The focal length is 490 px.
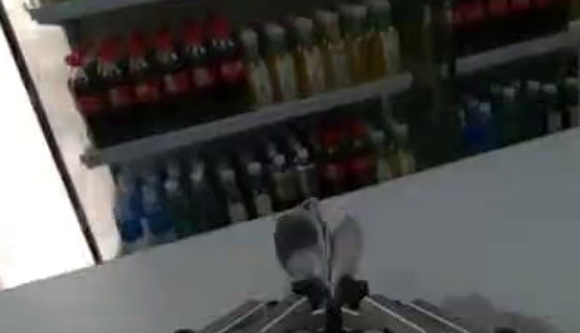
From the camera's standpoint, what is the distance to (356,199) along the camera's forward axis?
0.550 metres

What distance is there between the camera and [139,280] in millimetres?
484

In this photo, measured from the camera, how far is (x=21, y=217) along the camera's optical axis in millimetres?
1919

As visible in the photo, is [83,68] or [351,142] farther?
[351,142]

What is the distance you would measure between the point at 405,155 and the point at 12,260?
1.613 meters

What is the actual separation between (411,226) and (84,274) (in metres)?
0.346

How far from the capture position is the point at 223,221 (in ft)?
4.460

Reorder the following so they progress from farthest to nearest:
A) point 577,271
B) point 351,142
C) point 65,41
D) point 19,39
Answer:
1. point 19,39
2. point 65,41
3. point 351,142
4. point 577,271

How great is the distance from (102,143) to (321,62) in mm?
603

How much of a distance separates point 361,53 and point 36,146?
1290mm

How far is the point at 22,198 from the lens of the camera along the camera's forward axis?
1.897 meters

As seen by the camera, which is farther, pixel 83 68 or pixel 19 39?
pixel 19 39

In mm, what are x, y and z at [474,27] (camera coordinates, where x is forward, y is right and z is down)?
(1348, 518, -390)

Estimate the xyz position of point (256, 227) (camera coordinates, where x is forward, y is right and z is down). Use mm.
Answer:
(537, -36, 67)

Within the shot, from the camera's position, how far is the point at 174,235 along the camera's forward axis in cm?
133.5

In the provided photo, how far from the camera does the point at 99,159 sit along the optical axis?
123.4cm

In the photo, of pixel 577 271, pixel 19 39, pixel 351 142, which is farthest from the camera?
pixel 19 39

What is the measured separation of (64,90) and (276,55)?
907 millimetres

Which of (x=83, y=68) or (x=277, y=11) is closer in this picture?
(x=83, y=68)

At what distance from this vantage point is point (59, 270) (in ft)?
6.627

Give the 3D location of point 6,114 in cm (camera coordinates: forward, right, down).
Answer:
(178.8, -103.6, -19.1)

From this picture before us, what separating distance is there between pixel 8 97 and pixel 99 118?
30.75 inches

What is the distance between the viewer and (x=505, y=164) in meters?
0.555
